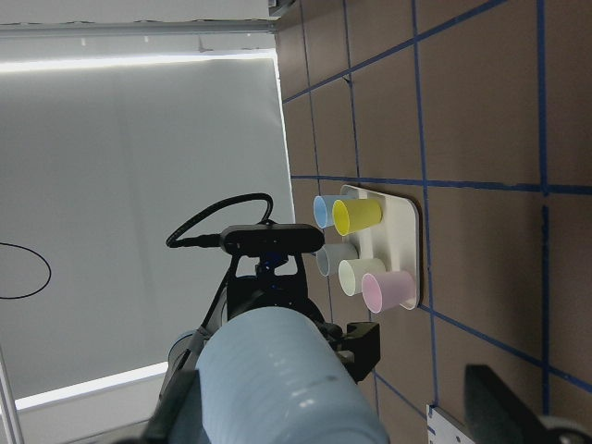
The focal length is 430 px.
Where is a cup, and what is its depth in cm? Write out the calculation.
Position in the image: (385, 290)
Edges: (363, 296), (413, 279)
Size in the image = sqrt((413 - 363)**2 + (296 - 279)**2) = 53 px
Physical size ~ 10.6 cm
Distance = focal length * physical size / size in the image = 430 * 10.6 / 53 = 86.0 cm
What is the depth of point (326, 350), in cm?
22.9
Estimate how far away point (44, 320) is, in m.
1.497
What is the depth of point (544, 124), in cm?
51.5
